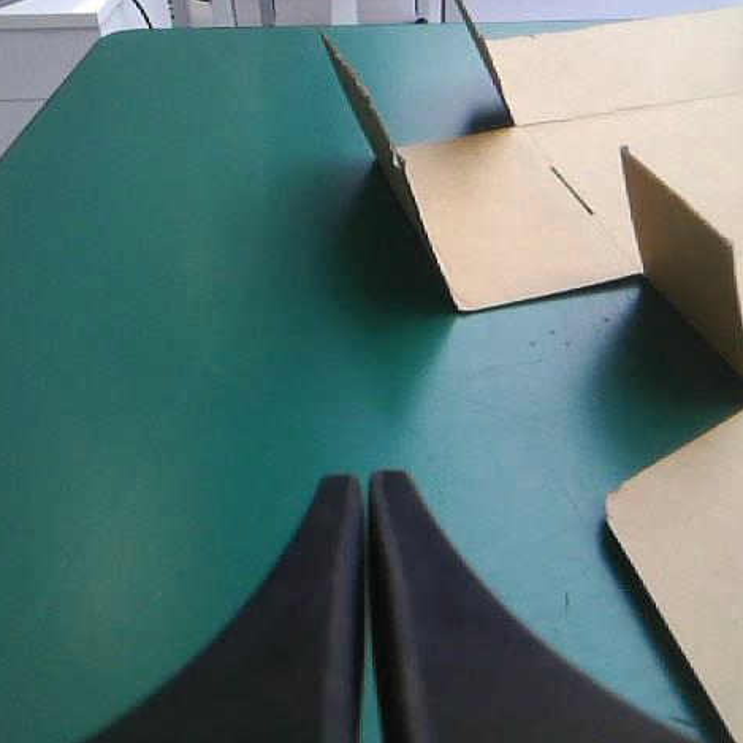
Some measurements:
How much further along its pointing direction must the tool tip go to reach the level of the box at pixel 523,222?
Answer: About 0.355 metres.
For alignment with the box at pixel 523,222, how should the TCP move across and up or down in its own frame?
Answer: 0.100 metres to the right / 0.036 metres down.
